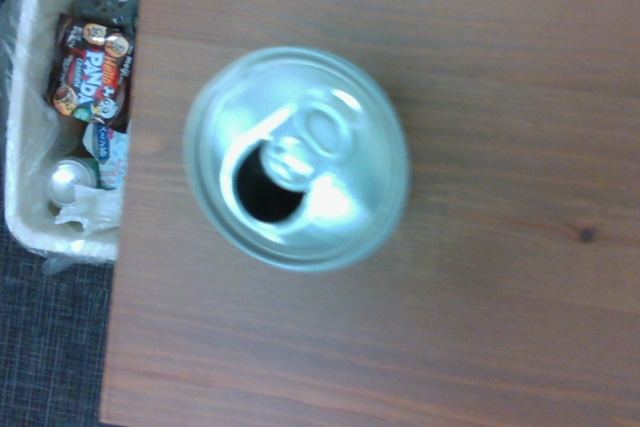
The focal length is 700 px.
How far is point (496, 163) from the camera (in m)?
0.307
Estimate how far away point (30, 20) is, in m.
0.766
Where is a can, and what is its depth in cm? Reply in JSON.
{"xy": [69, 172], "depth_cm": 77.3}
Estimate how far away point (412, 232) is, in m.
0.310
